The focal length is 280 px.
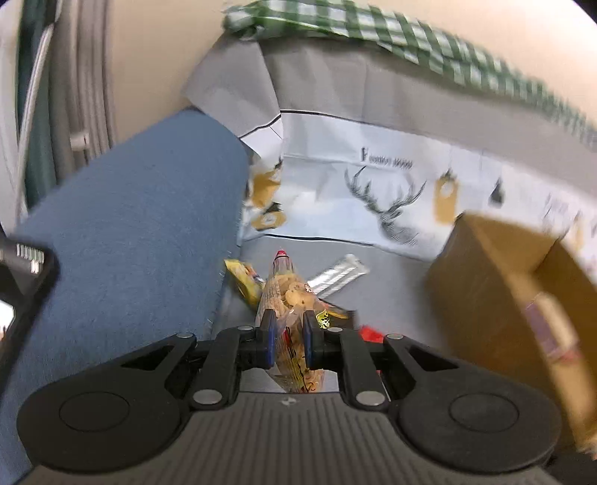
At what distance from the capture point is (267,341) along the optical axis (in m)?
0.100

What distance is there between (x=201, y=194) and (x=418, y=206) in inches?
18.61

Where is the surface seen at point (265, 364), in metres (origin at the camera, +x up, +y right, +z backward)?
(-0.042, -0.009, -0.096)

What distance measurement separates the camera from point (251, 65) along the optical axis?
414mm

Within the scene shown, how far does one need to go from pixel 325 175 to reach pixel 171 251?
15.88 inches

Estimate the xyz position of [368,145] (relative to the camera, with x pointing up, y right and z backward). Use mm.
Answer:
(211, 157, -516)

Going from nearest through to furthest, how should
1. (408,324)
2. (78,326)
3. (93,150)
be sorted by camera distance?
1. (78,326)
2. (408,324)
3. (93,150)

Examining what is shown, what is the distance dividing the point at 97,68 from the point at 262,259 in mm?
704

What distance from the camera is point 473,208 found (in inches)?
21.63

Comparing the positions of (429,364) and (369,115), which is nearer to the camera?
(429,364)

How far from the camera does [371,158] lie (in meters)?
0.525

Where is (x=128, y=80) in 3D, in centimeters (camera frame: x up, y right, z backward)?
(48.8, -46.3, -58.6)

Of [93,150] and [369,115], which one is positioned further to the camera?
[93,150]

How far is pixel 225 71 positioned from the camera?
0.417 metres

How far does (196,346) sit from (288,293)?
0.060m

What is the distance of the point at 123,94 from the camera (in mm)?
608

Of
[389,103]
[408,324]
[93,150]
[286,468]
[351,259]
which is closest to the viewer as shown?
[286,468]

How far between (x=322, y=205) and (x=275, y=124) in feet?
0.591

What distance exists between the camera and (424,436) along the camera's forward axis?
43 mm

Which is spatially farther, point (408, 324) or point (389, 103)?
point (389, 103)

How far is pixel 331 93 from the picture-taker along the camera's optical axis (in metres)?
0.469

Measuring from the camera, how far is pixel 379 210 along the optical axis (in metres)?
0.545

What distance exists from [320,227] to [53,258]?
39.1 centimetres
